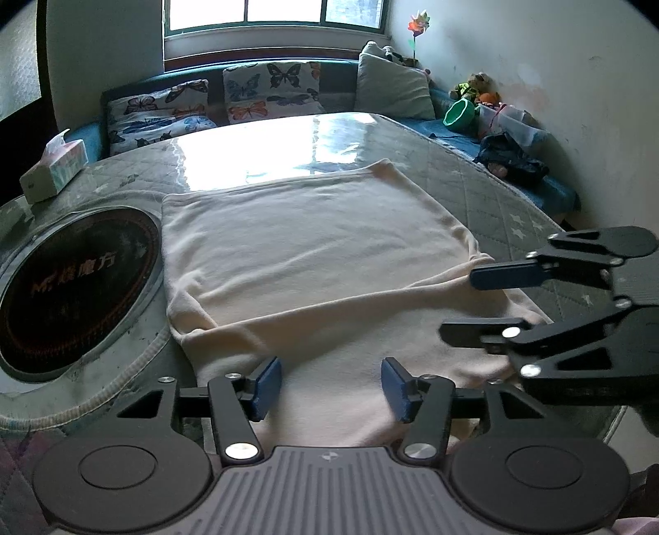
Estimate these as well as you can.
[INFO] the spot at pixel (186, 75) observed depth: 1313 mm
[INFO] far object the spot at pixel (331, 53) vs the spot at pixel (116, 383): the spot at pixel (331, 53)
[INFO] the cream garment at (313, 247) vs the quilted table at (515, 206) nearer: the cream garment
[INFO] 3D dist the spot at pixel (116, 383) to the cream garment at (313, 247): 189 mm
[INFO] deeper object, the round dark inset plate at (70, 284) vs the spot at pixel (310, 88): the spot at pixel (310, 88)
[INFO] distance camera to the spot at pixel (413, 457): 58 mm
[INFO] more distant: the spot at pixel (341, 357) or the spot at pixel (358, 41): the spot at pixel (358, 41)
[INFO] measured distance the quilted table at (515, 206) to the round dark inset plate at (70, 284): 561 mm
